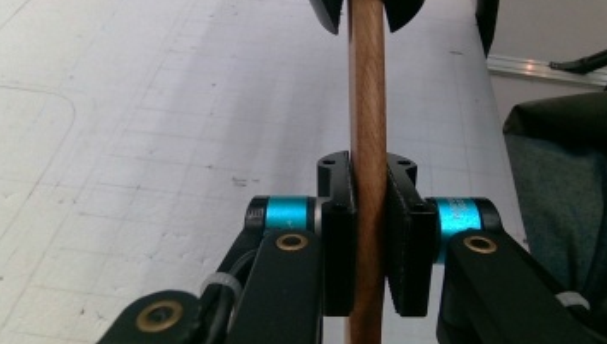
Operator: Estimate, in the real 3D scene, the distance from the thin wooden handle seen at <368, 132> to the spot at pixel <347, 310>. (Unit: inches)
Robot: 1.6 in
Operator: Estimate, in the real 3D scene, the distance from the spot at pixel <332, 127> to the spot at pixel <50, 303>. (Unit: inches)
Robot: 6.9 in
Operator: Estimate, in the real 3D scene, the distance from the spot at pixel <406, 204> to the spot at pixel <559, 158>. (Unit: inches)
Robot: 11.8 in
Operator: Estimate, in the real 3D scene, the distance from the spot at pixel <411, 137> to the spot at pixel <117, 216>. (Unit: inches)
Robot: 7.0 in
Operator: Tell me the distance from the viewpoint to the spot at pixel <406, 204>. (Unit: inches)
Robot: 3.1 in
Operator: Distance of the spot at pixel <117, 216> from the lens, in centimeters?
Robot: 20.5 cm
